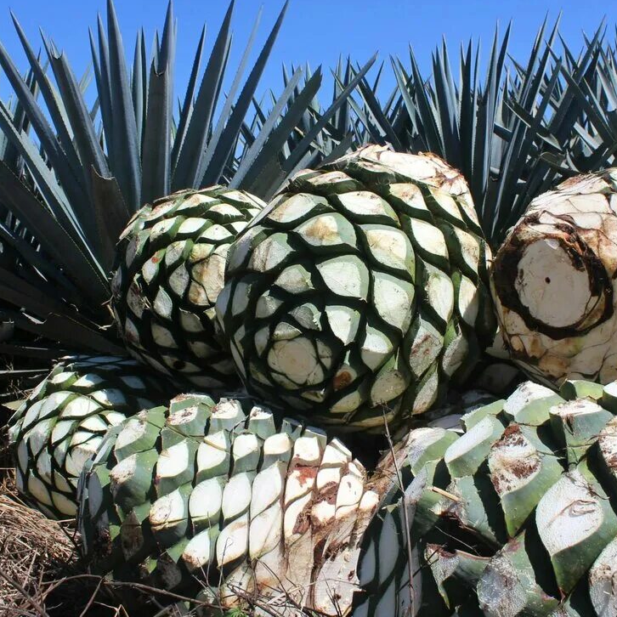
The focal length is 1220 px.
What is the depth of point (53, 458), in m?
2.333
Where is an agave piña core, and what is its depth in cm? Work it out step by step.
Position in the image: (360, 291)
Endpoints: (270, 401), (455, 171)
Apparent span = sqrt((455 - 270)^2 + (401 - 171)^2) = 295 px
Physical span: about 50.0 cm
Depth = focal length * physical span / apparent span = 1220 * 50.0 / 295 = 206.8 cm
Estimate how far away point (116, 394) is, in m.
2.411
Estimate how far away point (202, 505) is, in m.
1.878
